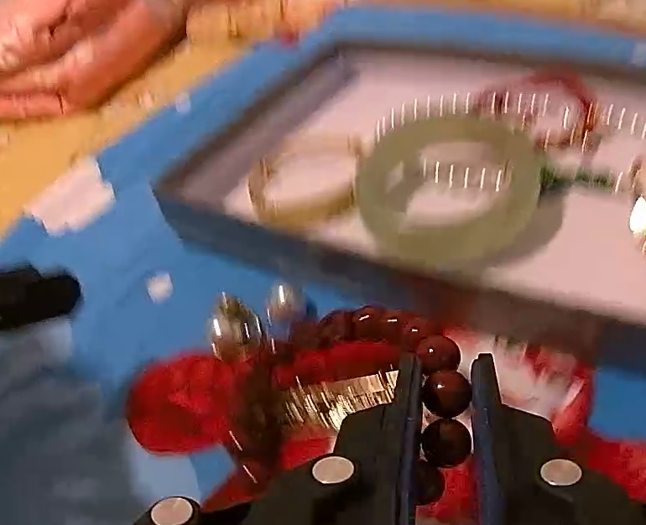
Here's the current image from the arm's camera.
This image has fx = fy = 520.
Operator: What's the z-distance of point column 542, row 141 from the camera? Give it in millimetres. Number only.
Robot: 234
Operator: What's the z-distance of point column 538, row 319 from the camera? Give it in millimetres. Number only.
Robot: 150
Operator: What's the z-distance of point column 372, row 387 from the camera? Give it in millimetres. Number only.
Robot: 164
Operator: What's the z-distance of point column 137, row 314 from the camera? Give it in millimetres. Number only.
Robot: 228
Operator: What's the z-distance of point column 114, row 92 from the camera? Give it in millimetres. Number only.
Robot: 979
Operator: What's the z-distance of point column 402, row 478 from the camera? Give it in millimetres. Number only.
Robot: 80
